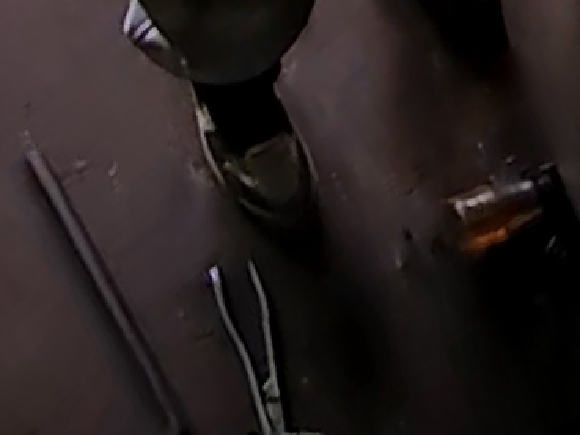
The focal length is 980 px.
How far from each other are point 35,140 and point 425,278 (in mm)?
517

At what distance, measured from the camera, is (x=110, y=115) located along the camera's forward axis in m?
1.23

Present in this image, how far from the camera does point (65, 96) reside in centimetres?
124.1

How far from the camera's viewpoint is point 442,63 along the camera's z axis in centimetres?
118.4

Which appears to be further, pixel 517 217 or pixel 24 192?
pixel 24 192

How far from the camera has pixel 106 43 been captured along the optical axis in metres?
1.25

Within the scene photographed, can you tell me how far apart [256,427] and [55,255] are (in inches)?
12.76

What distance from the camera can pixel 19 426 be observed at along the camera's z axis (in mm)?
1142

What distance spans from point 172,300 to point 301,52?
340 mm

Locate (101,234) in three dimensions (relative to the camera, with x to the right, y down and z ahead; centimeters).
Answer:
(-22.4, 2.0, 117.8)

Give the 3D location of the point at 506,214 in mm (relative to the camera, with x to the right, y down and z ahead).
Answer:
(246, -4, 1094)

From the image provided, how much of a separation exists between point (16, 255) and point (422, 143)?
51.4 centimetres

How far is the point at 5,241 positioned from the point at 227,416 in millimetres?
351

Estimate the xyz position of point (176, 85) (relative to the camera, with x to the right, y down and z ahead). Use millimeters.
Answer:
(-140, -164, 1219)

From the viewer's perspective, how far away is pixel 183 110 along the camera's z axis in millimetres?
1218

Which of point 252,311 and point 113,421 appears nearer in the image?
point 252,311

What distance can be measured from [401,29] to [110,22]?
376 mm

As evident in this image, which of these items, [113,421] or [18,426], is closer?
[18,426]

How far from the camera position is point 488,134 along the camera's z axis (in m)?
1.15

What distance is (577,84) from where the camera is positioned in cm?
47.8

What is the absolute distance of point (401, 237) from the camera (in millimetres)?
1154
